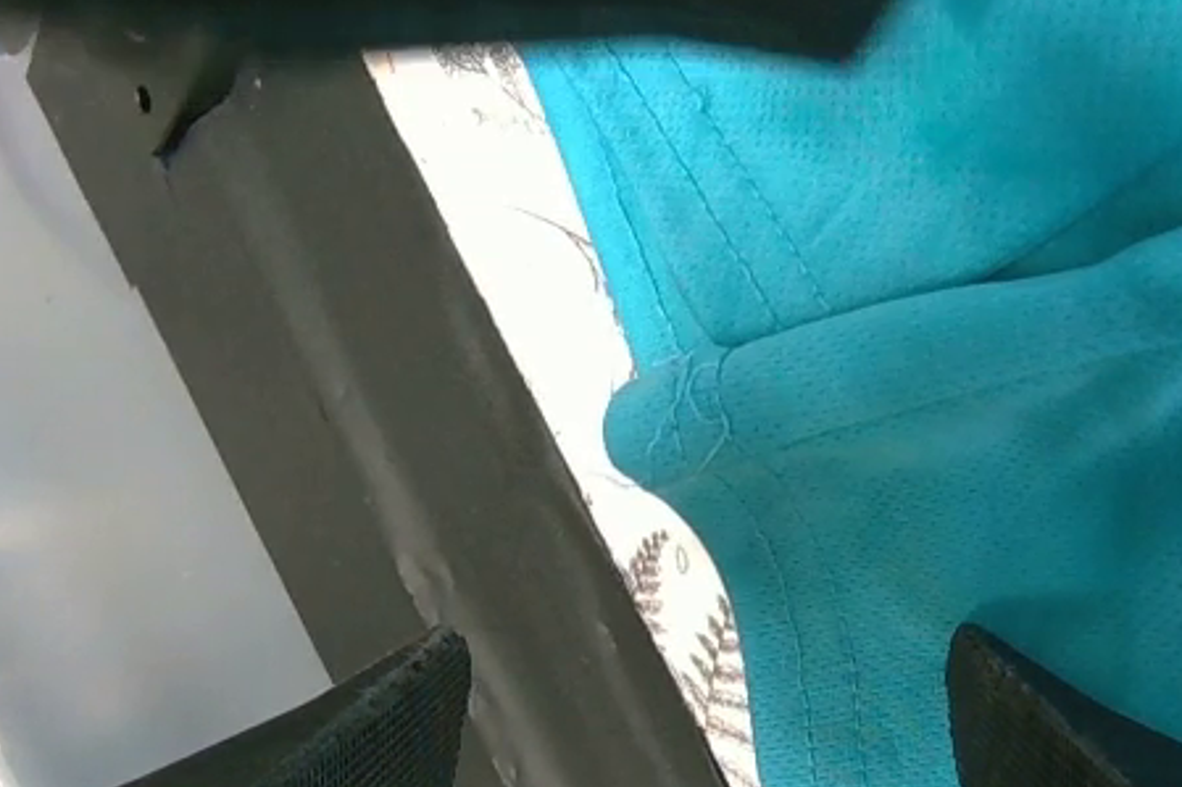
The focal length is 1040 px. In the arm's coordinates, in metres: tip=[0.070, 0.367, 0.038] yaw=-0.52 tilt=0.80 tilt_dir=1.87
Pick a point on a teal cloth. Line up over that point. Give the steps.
Teal cloth: pixel (1109, 322)
Going straight down, the gripper lands at: (761, 615)
Error right in the picture ≈ 0.047 m
Error up in the picture ≈ 0.050 m
Picture right, in the arm's axes = (cos(yaw), sin(yaw)) = (cos(-0.52), sin(-0.52)) = (0.868, -0.497)
Picture up, in the arm's axes = (-sin(yaw), cos(yaw)) = (0.497, 0.868)
Move = error right × picture right + error up × picture up = 0.047 × (0.868, -0.497) + 0.050 × (0.497, 0.868) = (0.066, 0.020) m
Goal = tip + move = (0.070, 0.367) + (0.066, 0.020) = (0.136, 0.387) m
Distance to move = √(0.066² + 0.020²) = 0.069 m
Lined up already (within 0.02 m)? 0.069 ≥ 0.02, so no
